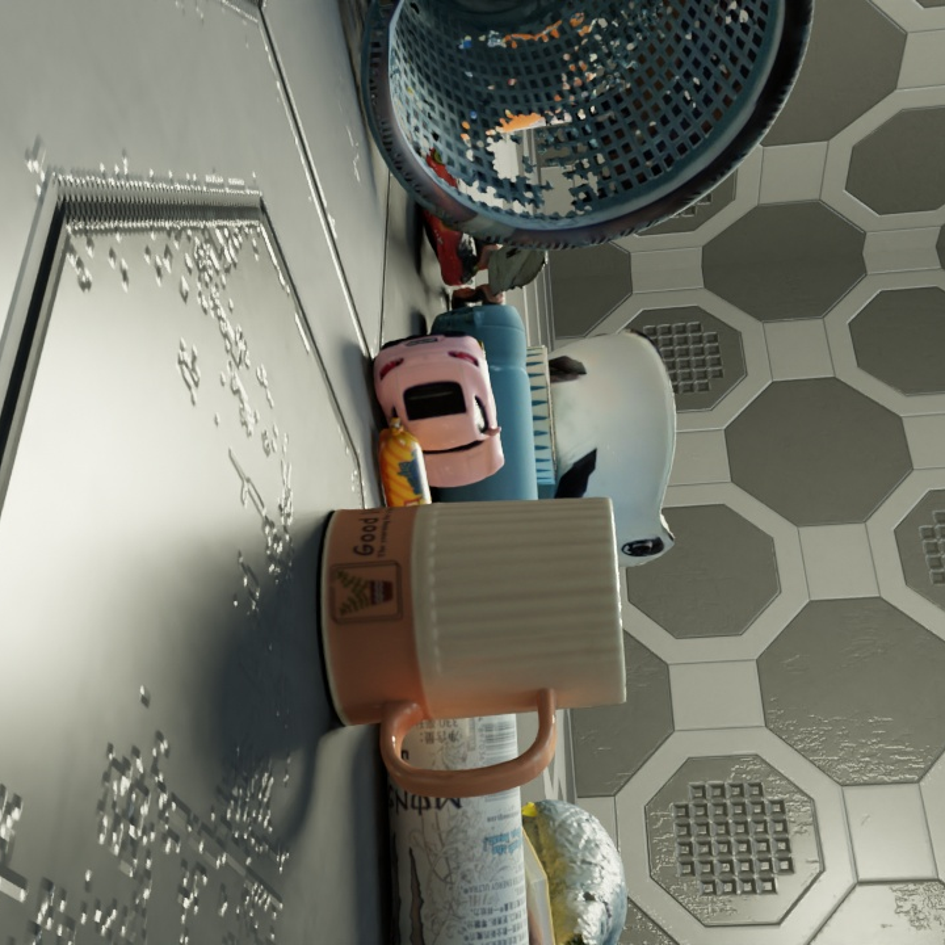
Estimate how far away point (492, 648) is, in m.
0.41
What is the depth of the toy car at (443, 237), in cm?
76.8
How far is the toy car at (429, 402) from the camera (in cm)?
58.6
